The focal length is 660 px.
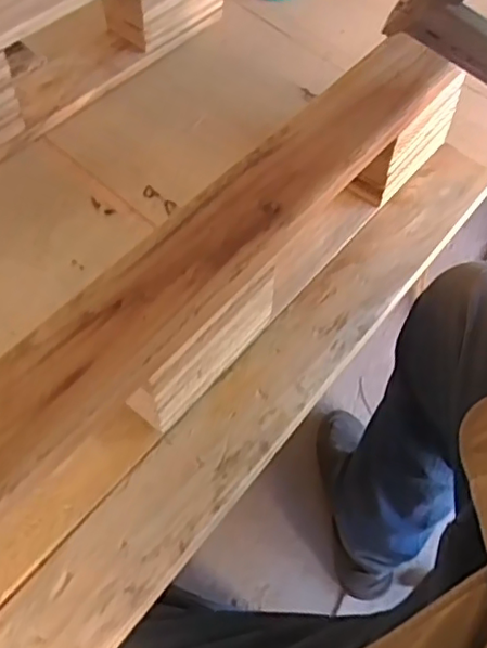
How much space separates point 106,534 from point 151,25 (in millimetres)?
471

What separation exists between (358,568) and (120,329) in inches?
26.88

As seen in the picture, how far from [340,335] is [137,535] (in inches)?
7.88

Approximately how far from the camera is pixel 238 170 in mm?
453

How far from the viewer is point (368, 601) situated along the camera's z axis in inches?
38.40

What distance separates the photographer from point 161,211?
581mm

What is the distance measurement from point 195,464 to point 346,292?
7.12 inches

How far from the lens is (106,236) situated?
56.6 cm

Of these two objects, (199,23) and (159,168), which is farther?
(199,23)

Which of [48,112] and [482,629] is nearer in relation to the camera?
[482,629]

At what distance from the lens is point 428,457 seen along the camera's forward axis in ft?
2.560

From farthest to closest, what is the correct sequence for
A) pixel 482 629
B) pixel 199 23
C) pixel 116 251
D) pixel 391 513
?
pixel 391 513, pixel 199 23, pixel 116 251, pixel 482 629

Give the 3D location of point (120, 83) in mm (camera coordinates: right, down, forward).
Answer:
(-123, -242, 639)

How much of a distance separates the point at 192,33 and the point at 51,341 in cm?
45.4

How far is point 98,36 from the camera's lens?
2.155ft

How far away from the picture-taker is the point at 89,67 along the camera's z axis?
0.640 m

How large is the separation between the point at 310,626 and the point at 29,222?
393 mm

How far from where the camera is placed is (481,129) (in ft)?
2.125

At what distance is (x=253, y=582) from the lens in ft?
3.262

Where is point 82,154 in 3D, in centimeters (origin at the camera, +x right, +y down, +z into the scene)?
(-14.8, -15.9, 60.1)

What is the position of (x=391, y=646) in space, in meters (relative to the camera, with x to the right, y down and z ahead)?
(0.085, 0.181, 0.402)

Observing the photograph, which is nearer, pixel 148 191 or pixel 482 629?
pixel 482 629

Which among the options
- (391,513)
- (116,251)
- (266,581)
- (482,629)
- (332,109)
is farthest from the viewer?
(266,581)
